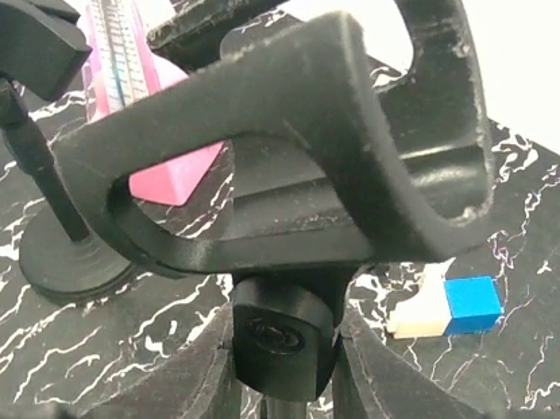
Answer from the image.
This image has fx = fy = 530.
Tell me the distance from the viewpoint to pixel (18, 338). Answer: About 16.3in.
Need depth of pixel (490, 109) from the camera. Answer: About 21.8in.
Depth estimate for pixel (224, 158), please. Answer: About 20.8in.
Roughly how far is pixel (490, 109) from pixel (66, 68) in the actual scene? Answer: About 16.5in.
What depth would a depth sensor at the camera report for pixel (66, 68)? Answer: About 12.1in.
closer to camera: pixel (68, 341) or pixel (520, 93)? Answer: Pixel (68, 341).
